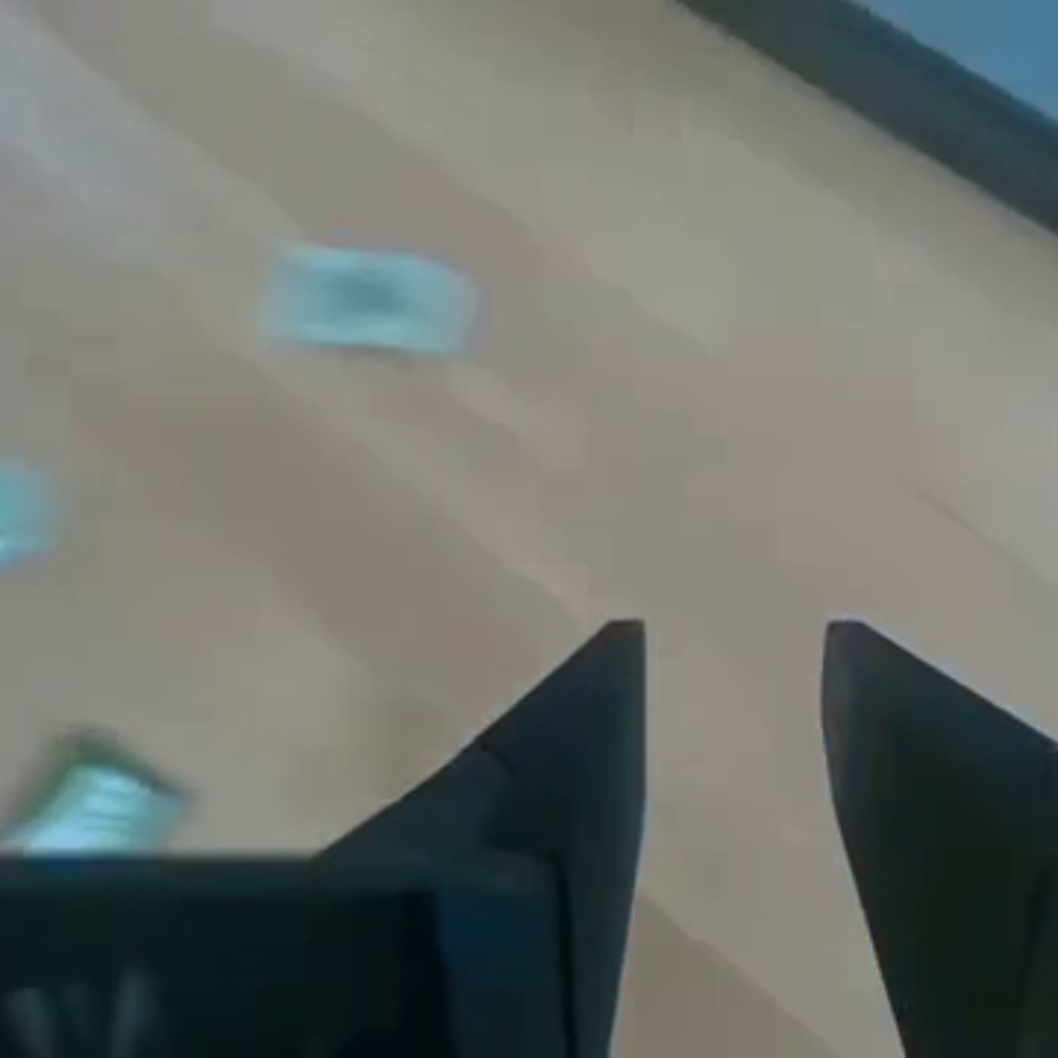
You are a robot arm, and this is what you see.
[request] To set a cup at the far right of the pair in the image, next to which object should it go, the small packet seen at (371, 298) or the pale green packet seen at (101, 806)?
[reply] the small packet
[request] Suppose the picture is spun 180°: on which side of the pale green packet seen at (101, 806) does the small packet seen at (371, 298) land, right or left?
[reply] left
